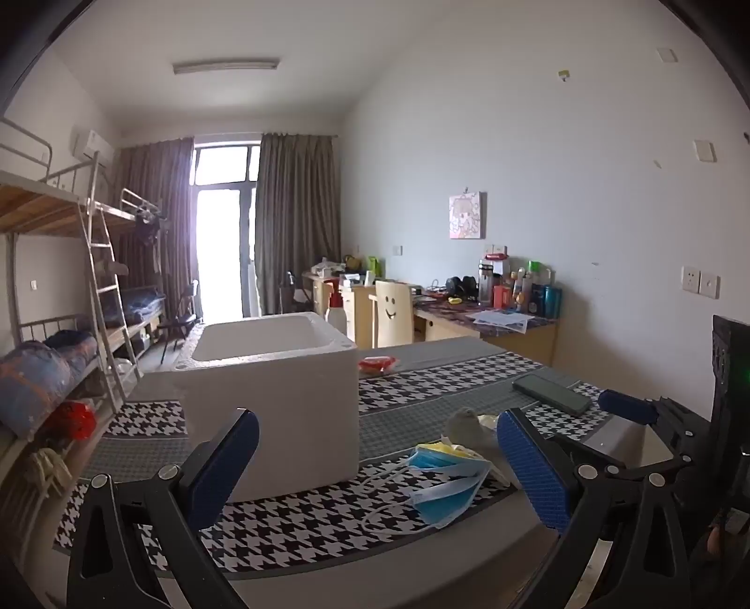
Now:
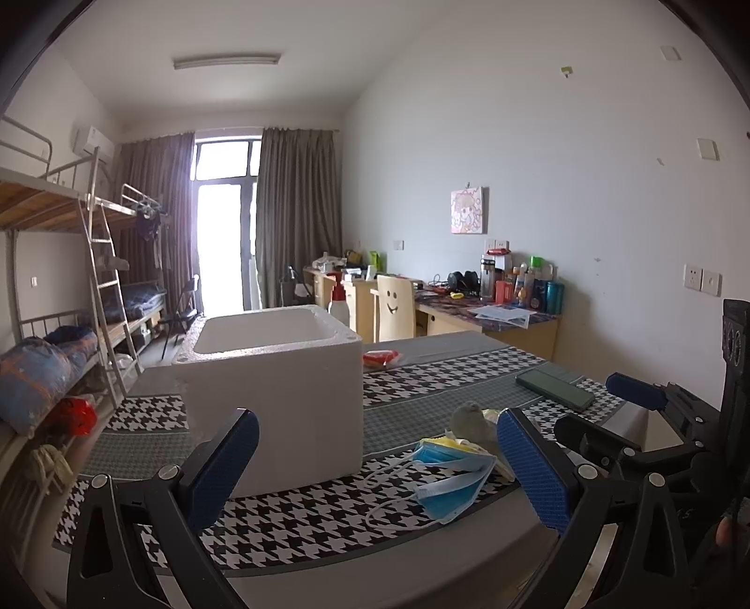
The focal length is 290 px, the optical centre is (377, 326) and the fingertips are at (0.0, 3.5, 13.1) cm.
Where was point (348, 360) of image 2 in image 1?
[344, 368]
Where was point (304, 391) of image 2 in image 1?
[301, 398]
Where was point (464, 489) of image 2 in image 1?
[459, 494]
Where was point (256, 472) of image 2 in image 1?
[253, 477]
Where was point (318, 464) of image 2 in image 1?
[314, 469]
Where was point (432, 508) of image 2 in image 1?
[427, 512]
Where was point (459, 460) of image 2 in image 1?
[454, 466]
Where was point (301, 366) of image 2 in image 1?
[298, 373]
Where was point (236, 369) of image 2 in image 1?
[235, 376]
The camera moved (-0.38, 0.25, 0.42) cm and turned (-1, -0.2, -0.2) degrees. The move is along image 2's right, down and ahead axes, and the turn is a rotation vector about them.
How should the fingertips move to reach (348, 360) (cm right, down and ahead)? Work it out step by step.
In image 1: (344, 368)
Lens distortion: small
With the camera's turn undone = (344, 368) rotated by (1, 0.2, 0.2) degrees = (345, 363)
Shift in x = 345 - 348 = -3 px, too small to triangulate
Estimated depth ≈ 25.7 cm
Right of the camera = (x - centre x) · depth / focal length = (348 - 377) · 25.7 / 290 = -2.6 cm
Down from the camera = (y - centre y) · depth / focal length = (360 - 326) · 25.7 / 290 = 3.0 cm
From the fingertips = (right, down, depth) - fingertips = (-2.6, 3.0, 25.7) - (0.0, 3.5, 13.1) = (-2.6, -0.5, 12.6) cm
Is that point where the fingertips would close? no
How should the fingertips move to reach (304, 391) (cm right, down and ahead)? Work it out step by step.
In image 1: (301, 398)
Lens distortion: small
With the camera's turn undone = (301, 398) rotated by (1, 0.2, 0.2) degrees = (302, 392)
Shift in x = 302 - 304 = -2 px, too small to triangulate
Estimated depth ≈ 24.5 cm
Right of the camera ≈ -6.4 cm
Down from the camera ≈ 5.7 cm
From the fingertips = (right, down, depth) - fingertips = (-6.4, 5.7, 24.5) - (0.0, 3.5, 13.1) = (-6.4, 2.2, 11.4) cm
Is that point where the fingertips would close? no
